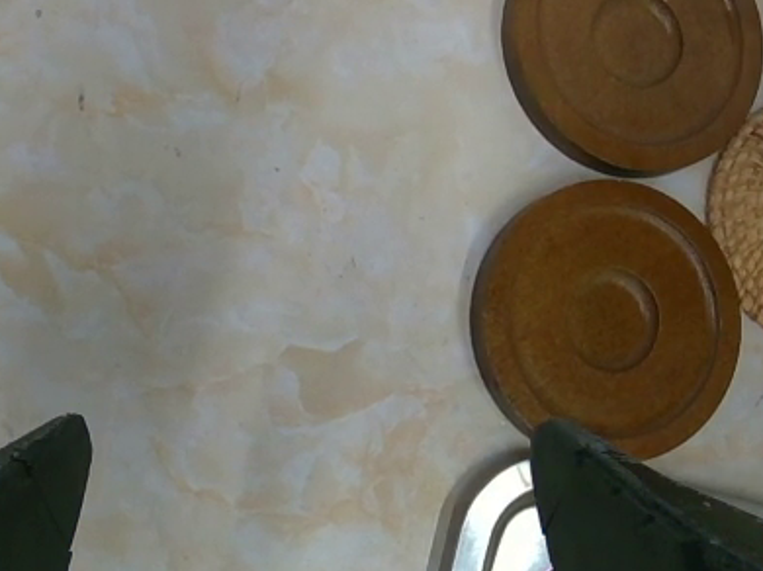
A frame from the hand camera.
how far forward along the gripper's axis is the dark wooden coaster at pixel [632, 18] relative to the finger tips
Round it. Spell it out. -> Twenty-one centimetres
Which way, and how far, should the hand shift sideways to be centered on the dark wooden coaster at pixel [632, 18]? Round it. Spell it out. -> Right thirteen centimetres
